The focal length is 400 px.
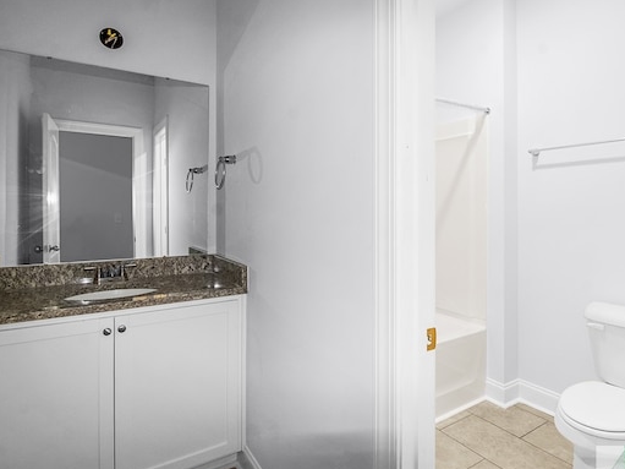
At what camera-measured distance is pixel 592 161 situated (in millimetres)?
2100

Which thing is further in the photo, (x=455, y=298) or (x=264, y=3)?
(x=455, y=298)

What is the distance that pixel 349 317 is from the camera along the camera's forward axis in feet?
3.73

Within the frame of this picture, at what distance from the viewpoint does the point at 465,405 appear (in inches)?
94.8

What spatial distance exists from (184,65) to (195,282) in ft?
3.87

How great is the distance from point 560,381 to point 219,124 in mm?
2473

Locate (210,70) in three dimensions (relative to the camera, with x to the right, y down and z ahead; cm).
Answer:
(-57, -92, 227)

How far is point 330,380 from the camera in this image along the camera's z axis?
1.23 metres

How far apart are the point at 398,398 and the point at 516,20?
2.55 meters

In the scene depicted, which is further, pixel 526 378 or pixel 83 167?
pixel 526 378

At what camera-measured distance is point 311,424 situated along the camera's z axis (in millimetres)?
1329

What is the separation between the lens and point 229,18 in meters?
2.08

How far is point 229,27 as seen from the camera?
207 cm

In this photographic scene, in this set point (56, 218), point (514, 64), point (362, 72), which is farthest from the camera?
point (514, 64)

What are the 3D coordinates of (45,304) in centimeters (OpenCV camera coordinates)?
(-102, 27, 156)

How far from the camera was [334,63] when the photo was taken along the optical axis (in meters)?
1.18

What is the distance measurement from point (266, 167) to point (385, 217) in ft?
2.59

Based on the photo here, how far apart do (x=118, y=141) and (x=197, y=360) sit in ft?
3.85

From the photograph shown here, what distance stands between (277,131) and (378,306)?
2.76 ft

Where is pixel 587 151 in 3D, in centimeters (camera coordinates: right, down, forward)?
(152, -46, 212)

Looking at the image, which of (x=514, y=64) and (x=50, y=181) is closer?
(x=50, y=181)

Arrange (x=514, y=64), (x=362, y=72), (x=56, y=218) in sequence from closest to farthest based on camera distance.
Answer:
(x=362, y=72) → (x=56, y=218) → (x=514, y=64)

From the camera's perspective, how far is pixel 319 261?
1.27 m
